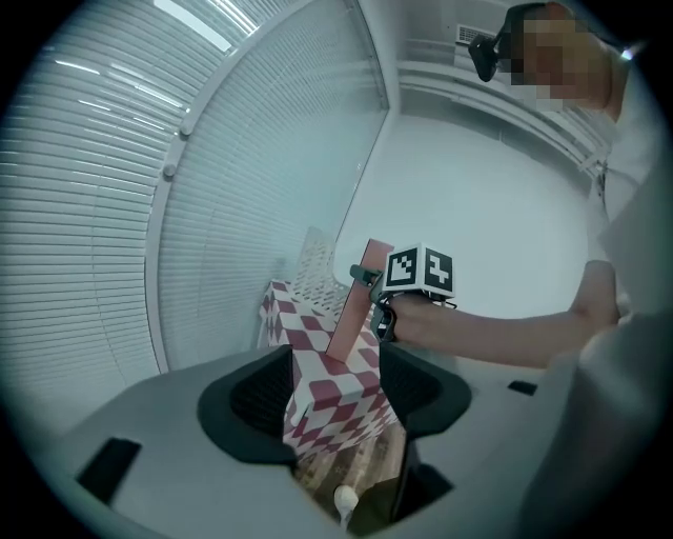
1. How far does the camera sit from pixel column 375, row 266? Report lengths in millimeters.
328
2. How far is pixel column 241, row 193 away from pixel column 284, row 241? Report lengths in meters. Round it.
0.33
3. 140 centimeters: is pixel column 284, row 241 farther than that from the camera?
no
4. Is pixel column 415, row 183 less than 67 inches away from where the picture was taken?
yes
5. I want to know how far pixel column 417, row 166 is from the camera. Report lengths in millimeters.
1099
